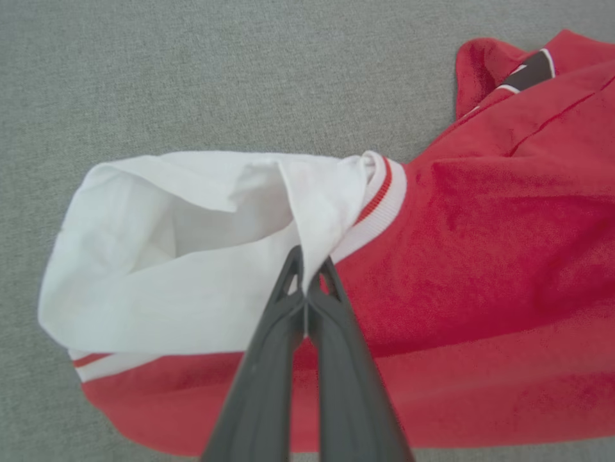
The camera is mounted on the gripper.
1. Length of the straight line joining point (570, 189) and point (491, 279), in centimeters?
It comes to 4.8 centimeters.
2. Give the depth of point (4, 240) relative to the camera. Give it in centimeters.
13.7 centimeters or so.
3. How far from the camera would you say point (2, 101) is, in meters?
I'd say 0.153 meters.
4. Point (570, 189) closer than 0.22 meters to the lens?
Yes
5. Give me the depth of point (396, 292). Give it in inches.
Estimated at 5.2 inches.
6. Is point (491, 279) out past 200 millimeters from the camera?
No
